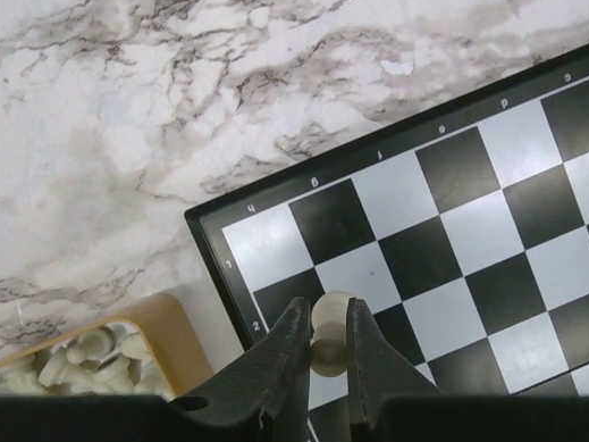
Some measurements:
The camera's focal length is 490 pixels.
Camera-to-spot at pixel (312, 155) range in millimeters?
247
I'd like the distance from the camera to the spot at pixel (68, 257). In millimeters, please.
259
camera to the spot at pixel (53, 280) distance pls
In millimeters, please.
260
